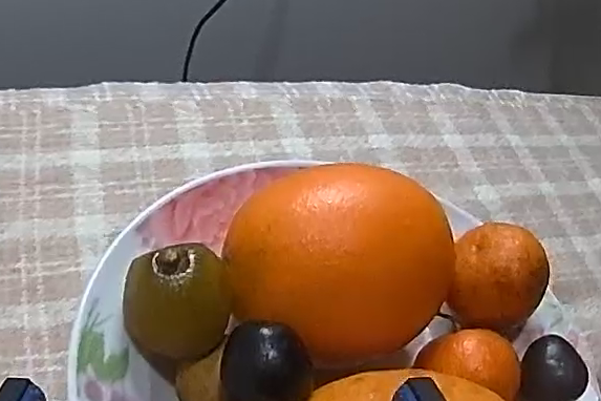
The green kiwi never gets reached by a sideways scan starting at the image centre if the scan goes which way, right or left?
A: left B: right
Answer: B
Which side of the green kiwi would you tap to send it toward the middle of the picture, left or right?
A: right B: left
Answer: B
